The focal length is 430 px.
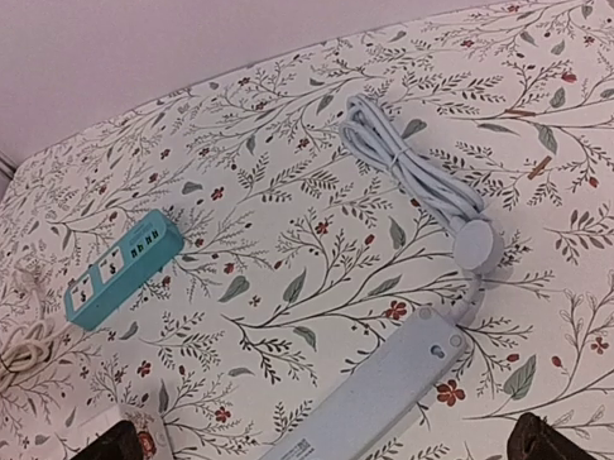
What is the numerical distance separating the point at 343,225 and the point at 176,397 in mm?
213

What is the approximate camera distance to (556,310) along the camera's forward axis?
0.865 ft

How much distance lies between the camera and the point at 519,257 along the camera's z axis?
0.295m

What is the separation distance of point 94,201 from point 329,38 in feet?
1.316

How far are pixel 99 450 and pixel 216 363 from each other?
287mm

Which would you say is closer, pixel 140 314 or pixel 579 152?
pixel 579 152

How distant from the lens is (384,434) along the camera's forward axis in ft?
0.844

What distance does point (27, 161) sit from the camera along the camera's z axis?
2.620ft

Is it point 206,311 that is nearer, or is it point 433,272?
point 433,272

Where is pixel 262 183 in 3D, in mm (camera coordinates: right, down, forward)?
(-46, -48, 444)

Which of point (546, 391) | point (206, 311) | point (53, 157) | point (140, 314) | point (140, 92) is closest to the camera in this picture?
point (546, 391)

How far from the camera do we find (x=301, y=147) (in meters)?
0.450

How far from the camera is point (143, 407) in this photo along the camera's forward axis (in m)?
0.359

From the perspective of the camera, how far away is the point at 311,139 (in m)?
0.449

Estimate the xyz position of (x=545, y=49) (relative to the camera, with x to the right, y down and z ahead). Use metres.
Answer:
(0.255, -0.193, 0.386)

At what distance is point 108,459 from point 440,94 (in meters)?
0.423

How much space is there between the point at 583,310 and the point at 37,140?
3.058ft

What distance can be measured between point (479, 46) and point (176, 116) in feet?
1.380

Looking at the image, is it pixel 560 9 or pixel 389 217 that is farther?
pixel 560 9

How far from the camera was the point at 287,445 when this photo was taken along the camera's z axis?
26.1 centimetres

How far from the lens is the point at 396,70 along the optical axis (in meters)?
0.457

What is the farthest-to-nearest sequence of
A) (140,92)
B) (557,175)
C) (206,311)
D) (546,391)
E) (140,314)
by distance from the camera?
(140,92)
(140,314)
(206,311)
(557,175)
(546,391)

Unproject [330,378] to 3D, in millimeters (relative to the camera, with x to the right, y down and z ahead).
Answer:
(17, 110, 308)
